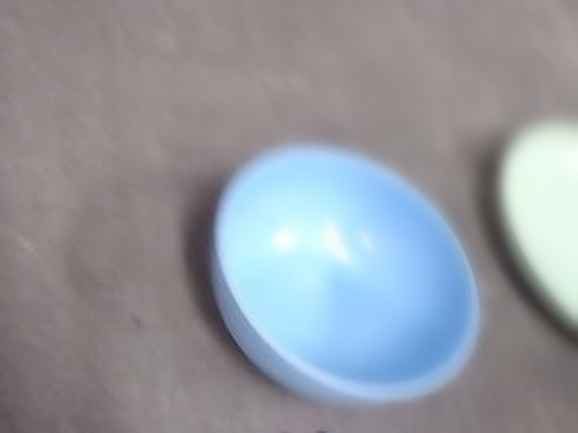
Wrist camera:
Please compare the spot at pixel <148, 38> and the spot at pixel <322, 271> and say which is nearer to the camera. the spot at pixel <322, 271>
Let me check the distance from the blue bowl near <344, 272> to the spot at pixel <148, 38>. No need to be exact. about 7 inches
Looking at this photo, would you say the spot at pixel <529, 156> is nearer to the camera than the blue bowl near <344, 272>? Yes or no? no
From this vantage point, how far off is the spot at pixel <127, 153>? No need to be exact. about 15 inches
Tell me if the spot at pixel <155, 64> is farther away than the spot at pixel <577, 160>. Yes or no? no
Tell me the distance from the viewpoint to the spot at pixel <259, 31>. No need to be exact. about 19 inches
